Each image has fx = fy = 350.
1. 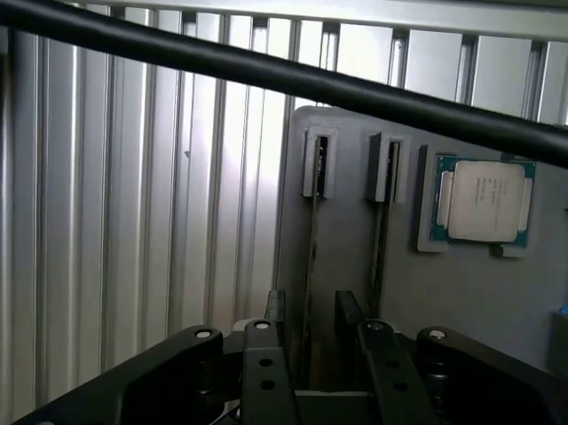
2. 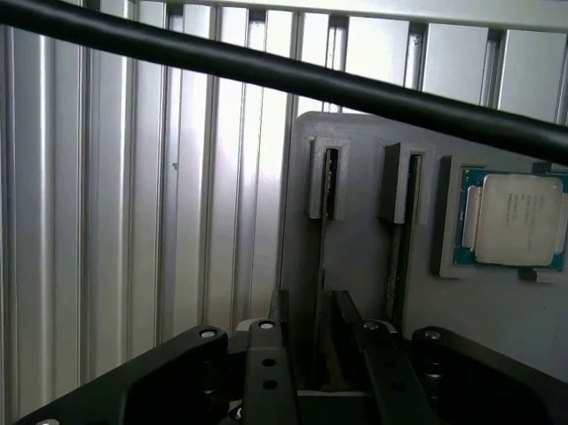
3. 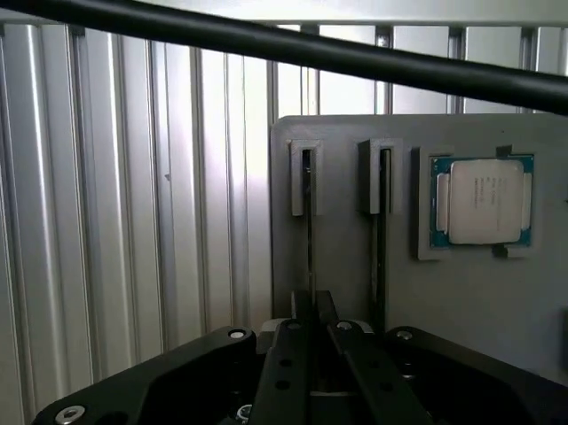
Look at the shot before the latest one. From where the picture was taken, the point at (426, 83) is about 7 inches away.
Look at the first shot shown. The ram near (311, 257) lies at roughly 8 inches from the camera.
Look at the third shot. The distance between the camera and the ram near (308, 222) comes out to 7 inches.
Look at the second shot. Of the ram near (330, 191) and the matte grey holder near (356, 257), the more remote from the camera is the matte grey holder.
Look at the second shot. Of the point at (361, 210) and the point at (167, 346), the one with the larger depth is the point at (361, 210).
